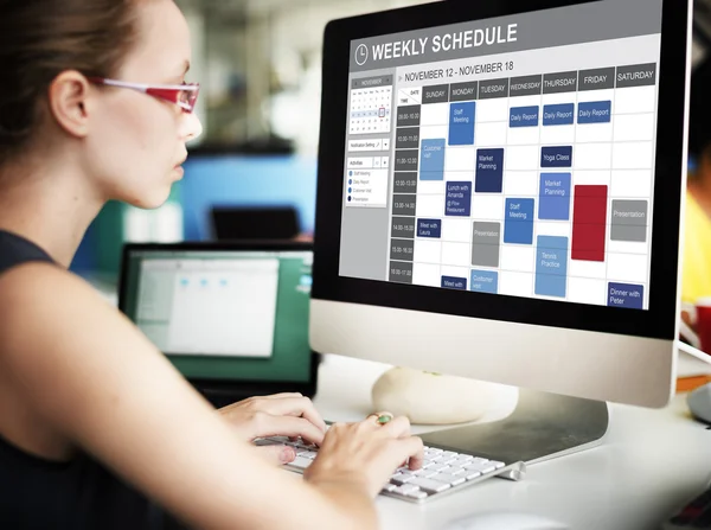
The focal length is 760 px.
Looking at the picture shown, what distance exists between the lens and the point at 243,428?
33.7 inches

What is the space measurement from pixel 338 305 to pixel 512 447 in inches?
12.6

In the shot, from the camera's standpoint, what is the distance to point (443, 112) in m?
0.95

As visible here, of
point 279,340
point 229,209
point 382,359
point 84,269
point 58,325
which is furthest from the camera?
point 84,269

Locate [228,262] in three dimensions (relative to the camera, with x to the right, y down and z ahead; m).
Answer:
(-0.21, 0.00, 1.28)

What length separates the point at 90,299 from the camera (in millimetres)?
563

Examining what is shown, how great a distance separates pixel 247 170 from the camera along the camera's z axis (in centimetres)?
278

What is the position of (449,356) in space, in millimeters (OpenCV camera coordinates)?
(118, 114, 950)

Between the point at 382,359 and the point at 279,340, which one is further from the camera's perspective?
the point at 279,340

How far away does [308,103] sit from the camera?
19.3ft

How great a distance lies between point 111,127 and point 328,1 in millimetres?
5524

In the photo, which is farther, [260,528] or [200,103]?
[200,103]

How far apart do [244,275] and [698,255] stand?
5.54 ft

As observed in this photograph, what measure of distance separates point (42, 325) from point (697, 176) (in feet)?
8.23

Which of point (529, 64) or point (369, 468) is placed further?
point (529, 64)

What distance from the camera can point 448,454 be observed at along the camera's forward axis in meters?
0.83

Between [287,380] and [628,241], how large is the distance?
63 centimetres

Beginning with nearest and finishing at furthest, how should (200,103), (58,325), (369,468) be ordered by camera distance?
(58,325) < (369,468) < (200,103)

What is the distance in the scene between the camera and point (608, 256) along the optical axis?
0.80m

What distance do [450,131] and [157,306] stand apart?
633 mm

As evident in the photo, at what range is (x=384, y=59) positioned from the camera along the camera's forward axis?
3.36ft

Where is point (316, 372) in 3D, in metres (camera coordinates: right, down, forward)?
(-0.06, 0.18, 1.23)

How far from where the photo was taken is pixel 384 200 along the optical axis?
1015mm
